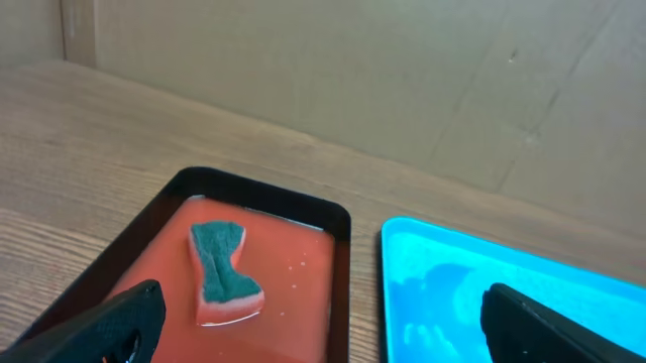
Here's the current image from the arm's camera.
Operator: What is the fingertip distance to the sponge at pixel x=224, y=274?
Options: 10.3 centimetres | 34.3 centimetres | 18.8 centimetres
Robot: 18.8 centimetres
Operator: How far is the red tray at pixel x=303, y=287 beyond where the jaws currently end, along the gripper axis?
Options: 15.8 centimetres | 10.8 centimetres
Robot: 15.8 centimetres
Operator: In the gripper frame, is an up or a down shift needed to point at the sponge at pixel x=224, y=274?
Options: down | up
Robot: down
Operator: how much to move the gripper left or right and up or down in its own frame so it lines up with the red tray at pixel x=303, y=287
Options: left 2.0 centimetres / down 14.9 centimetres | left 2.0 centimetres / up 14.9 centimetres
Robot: left 2.0 centimetres / down 14.9 centimetres
